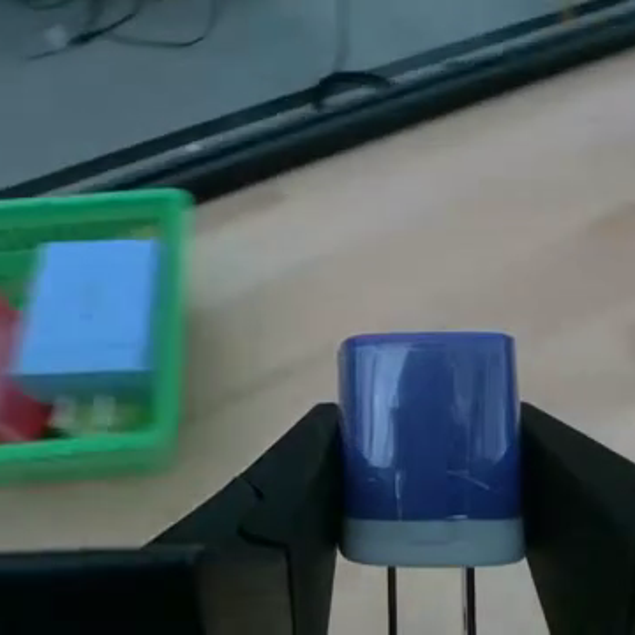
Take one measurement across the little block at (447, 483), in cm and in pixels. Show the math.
Real size ≈ 2.7 cm
Endpoints: (343, 483), (521, 483)
Size in pixels = 521 − 343 = 178 px
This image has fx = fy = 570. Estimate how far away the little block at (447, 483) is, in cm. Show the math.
Distance from the camera = focal length × real size ÷ size in pixels = 570 × 2.7 ÷ 178 = 8.6 cm
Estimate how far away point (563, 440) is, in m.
0.086
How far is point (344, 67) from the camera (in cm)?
182.3
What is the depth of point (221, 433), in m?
0.242
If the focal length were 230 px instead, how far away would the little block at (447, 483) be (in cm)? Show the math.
Distance from the camera = focal length × real size ÷ size in pixels = 230 × 2.7 ÷ 178 = 3.5 cm
